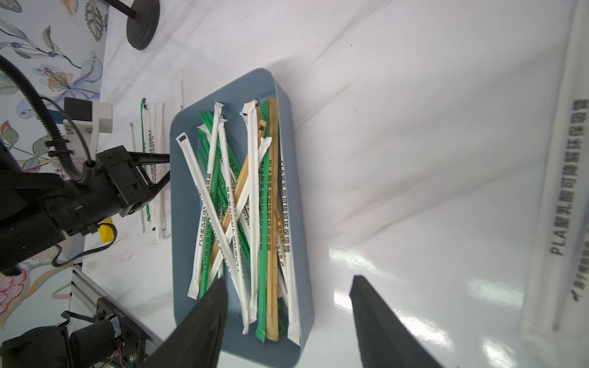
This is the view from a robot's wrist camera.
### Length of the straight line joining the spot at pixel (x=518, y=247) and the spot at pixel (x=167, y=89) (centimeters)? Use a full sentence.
In the real scene, the spot at pixel (x=518, y=247) and the spot at pixel (x=167, y=89) are separated by 51 cm, point to point.

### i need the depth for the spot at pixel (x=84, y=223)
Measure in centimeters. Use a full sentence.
The distance between the lens and the spot at pixel (x=84, y=223) is 23 cm.

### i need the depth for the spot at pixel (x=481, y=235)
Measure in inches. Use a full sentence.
In this image, the depth of the spot at pixel (x=481, y=235) is roughly 6 in.

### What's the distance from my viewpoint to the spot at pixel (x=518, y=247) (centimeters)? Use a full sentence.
Looking through the camera, the spot at pixel (x=518, y=247) is about 14 cm away.

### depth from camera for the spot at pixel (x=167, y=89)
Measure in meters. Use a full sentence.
The depth of the spot at pixel (x=167, y=89) is 0.40 m.

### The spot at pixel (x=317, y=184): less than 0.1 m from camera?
no

